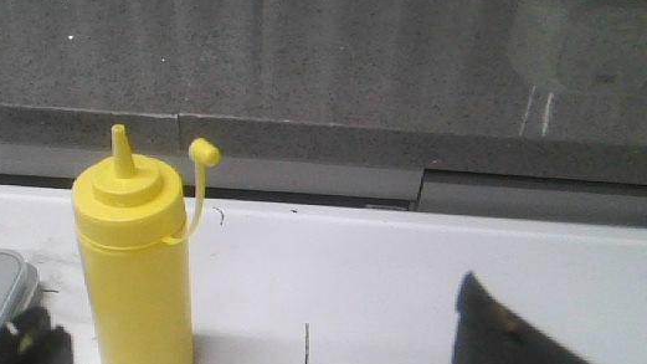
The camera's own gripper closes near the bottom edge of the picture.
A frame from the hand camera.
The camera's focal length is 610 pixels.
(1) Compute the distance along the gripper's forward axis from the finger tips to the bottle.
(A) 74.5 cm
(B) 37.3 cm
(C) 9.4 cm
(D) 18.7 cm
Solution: D
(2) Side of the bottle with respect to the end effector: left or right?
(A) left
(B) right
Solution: A
